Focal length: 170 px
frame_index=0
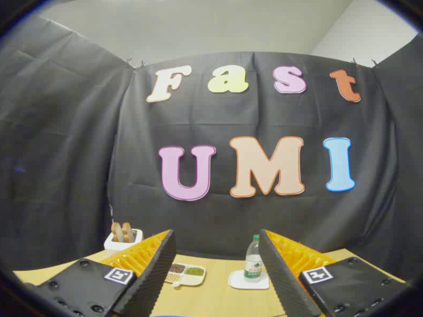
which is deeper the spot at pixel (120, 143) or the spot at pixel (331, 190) the spot at pixel (120, 143)
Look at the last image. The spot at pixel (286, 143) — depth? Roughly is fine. 76 cm
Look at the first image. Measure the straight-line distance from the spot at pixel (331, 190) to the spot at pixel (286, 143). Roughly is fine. 34 cm
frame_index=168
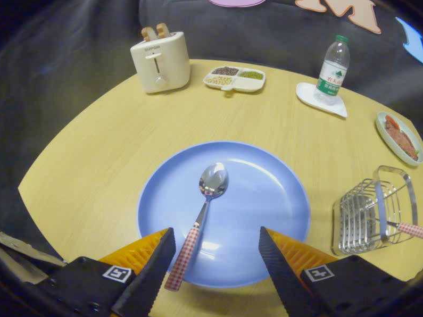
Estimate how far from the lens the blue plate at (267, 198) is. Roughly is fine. 22 cm
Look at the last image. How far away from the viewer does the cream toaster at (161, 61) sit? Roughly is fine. 34 cm
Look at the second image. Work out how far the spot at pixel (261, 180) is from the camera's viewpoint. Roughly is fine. 23 cm
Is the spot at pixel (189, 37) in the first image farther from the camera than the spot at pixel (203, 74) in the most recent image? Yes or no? yes
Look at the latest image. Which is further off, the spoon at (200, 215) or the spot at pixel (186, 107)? the spot at pixel (186, 107)
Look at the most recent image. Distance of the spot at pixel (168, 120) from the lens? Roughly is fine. 35 cm
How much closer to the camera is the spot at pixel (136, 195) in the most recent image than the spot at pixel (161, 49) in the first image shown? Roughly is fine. 138 cm
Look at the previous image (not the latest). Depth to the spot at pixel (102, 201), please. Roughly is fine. 83 cm
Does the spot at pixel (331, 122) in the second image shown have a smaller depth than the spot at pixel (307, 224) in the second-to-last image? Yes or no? yes
